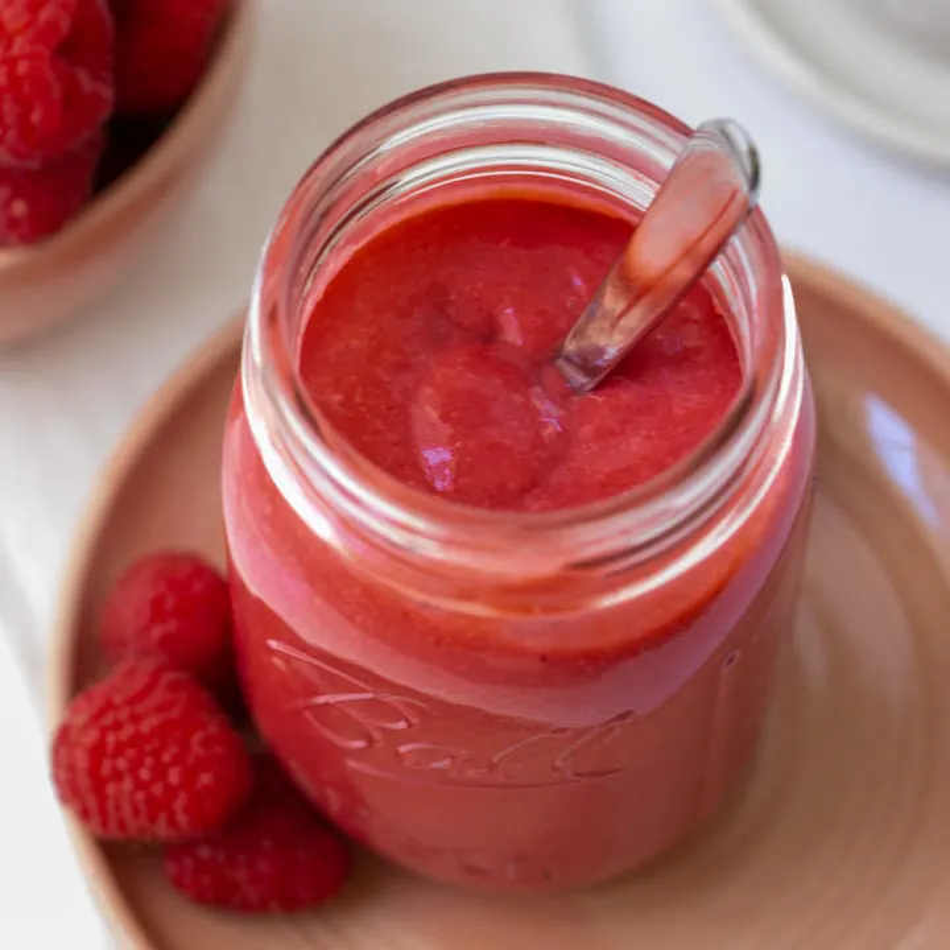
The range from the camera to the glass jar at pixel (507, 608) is 27.5 cm.
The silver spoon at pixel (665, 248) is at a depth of 28.0 cm.
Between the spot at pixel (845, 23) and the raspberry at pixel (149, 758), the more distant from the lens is the spot at pixel (845, 23).
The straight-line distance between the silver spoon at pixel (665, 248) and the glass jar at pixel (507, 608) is 5.0 cm.
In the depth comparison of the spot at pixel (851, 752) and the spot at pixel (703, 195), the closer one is the spot at pixel (703, 195).
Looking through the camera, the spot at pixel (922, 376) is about 35.7 cm away.
